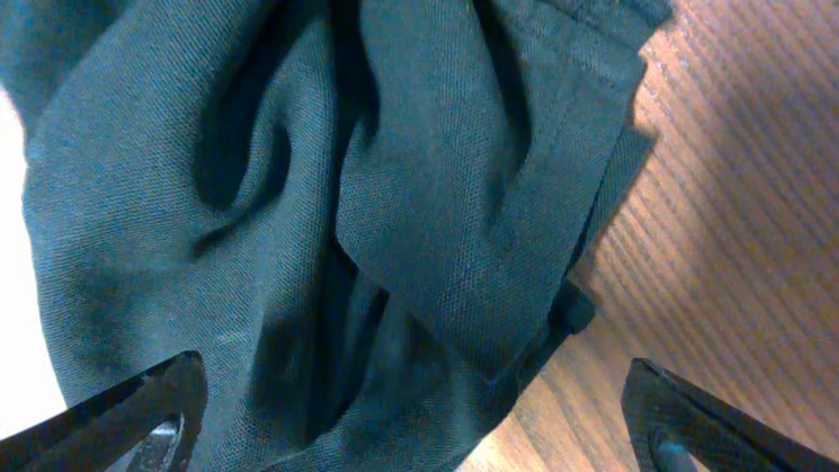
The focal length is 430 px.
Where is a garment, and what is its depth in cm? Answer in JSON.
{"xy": [331, 175], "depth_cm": 11.0}
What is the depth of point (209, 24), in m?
0.095
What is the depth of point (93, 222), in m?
0.103
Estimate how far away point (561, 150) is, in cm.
10.9
